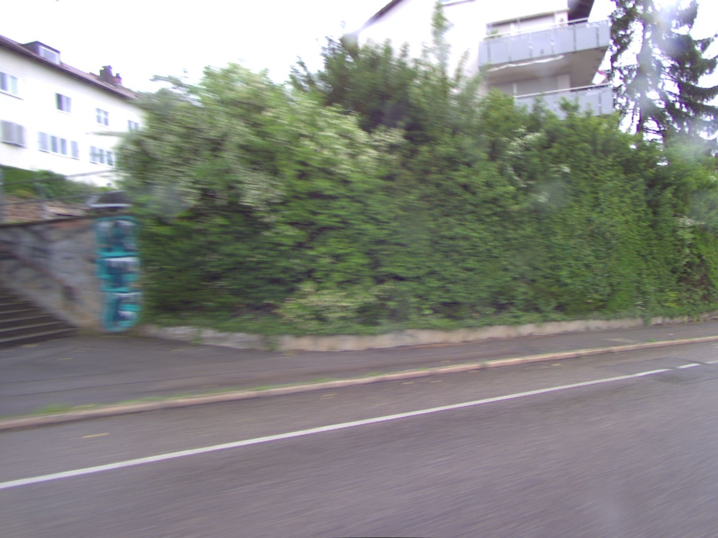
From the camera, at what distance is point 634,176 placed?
43.6ft

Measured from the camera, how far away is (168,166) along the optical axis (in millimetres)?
8689

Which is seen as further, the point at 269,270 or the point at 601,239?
the point at 601,239

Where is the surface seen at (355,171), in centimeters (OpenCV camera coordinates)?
(-7, -189, 901)

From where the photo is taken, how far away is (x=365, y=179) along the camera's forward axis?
8.99 meters

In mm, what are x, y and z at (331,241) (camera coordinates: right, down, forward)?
(-523, -506, 8638)

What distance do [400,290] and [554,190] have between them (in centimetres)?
542

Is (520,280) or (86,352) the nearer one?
(86,352)

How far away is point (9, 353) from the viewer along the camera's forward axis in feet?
25.9

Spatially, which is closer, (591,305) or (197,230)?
(197,230)

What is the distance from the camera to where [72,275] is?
392 inches

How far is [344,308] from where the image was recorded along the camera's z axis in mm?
8624

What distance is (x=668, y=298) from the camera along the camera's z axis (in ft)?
46.3

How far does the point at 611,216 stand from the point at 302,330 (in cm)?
928

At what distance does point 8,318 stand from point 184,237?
4117mm

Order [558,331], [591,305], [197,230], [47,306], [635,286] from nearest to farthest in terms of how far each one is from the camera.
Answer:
[197,230], [47,306], [558,331], [591,305], [635,286]

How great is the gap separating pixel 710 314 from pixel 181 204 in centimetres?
1751

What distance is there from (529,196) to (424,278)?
391 cm

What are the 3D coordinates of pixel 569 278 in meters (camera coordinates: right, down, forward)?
(5.65, 0.25, 11.56)

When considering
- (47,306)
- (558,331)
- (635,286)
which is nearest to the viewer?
(47,306)

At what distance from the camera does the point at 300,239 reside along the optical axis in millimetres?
8764

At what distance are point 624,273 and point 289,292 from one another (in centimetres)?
1006

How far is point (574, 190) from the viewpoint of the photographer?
11.9 m
